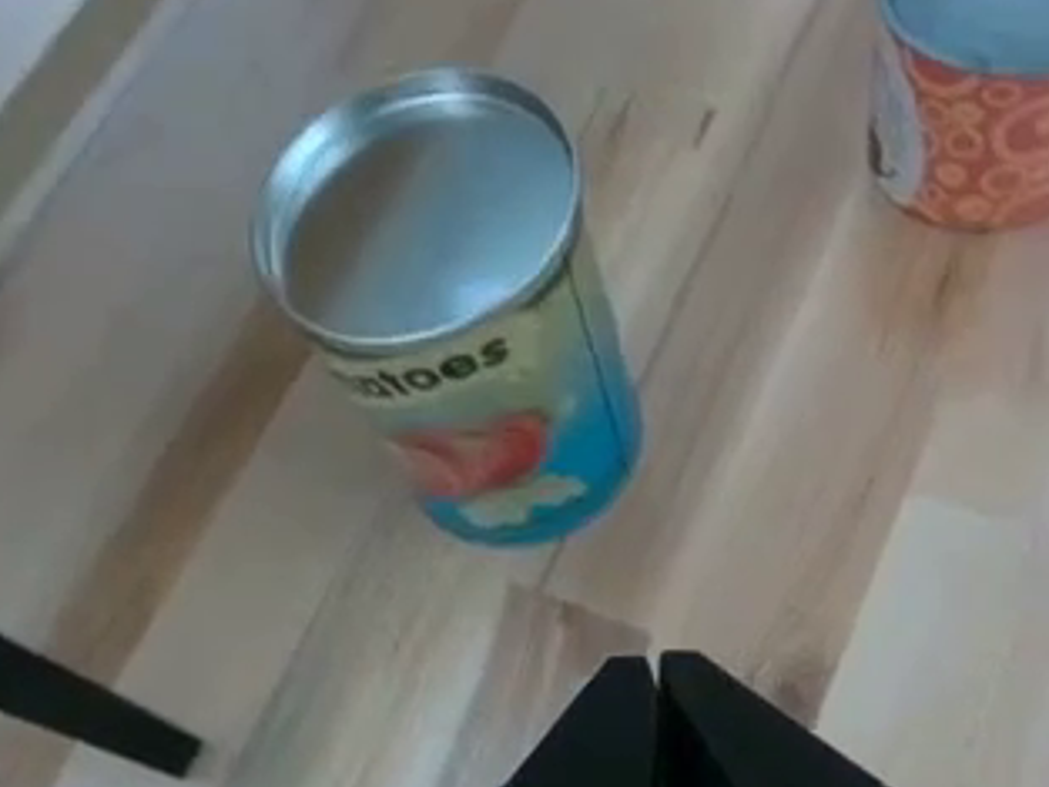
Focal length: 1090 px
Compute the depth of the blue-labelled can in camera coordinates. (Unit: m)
About 0.209 m.
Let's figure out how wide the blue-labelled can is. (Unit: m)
About 0.057 m.
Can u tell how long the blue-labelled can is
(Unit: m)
About 0.113 m.
